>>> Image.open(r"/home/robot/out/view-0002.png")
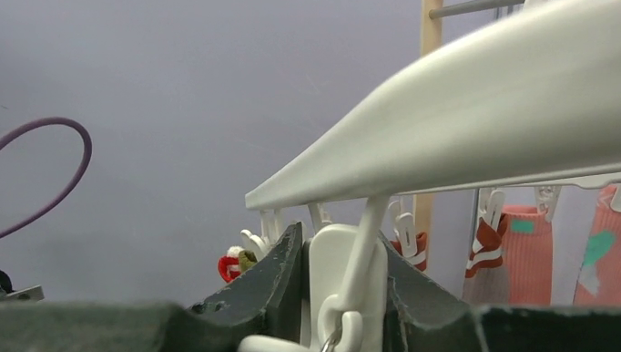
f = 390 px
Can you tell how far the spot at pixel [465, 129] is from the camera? Somewhere near 0.054 metres.
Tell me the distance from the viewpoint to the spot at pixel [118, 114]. Roughly 0.705 metres from the viewpoint.
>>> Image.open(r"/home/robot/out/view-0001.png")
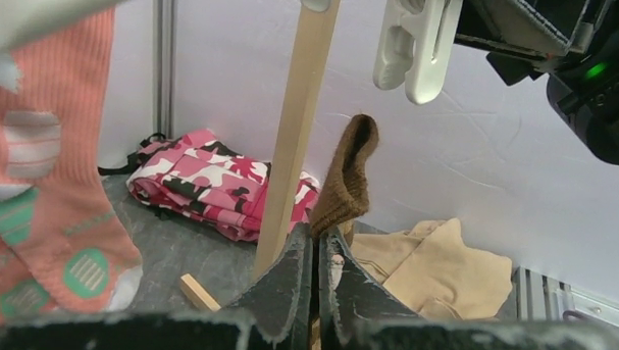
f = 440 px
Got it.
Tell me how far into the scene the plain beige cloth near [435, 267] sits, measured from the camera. Roughly 0.635 metres from the viewpoint.
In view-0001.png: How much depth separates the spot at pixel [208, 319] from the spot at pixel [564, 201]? 0.647 metres behind.
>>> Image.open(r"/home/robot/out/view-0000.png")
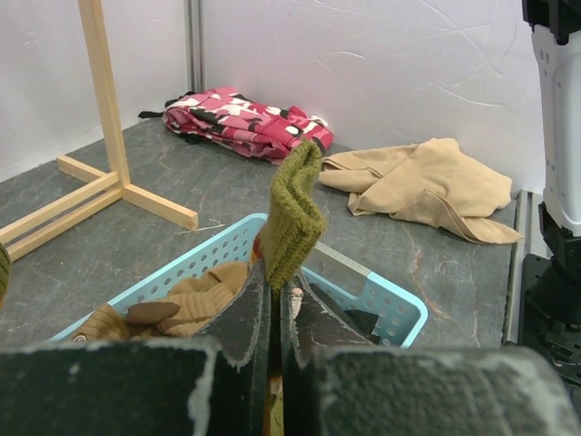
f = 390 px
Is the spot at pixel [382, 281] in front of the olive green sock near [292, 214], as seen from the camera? No.
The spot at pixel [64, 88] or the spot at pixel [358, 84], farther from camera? The more distant is the spot at pixel [358, 84].
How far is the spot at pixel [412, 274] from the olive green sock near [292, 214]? Around 0.434 metres, point to point.
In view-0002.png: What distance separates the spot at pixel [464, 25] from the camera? 0.668 metres.
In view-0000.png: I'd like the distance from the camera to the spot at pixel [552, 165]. Looks like 0.366 metres.
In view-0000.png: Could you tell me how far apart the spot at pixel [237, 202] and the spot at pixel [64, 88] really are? That's roughly 0.359 metres.
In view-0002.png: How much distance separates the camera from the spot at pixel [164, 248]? Somewhere near 0.783 metres.
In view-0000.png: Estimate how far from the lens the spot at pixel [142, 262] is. Roughly 0.475 metres.
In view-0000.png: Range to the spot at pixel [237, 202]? Maybe 0.598 metres.
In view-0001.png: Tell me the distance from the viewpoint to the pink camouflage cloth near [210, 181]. 0.720 metres, roughly.
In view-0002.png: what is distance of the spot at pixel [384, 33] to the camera That's 0.675 metres.
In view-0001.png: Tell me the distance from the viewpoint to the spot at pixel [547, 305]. Roughly 0.704 metres.
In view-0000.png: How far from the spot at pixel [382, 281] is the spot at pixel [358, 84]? That's roughly 0.503 metres.
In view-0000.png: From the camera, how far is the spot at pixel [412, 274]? The depth is 0.507 metres.
